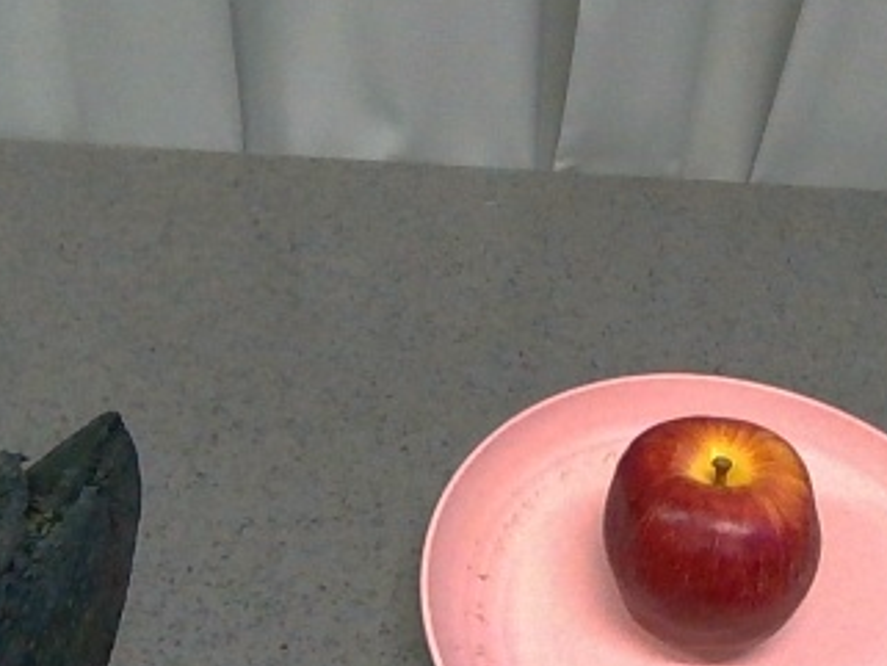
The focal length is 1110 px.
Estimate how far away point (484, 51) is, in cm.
66.3
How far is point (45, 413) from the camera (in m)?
0.50
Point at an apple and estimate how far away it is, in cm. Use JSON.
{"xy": [711, 509], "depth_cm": 36.7}
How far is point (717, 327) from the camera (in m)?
0.58
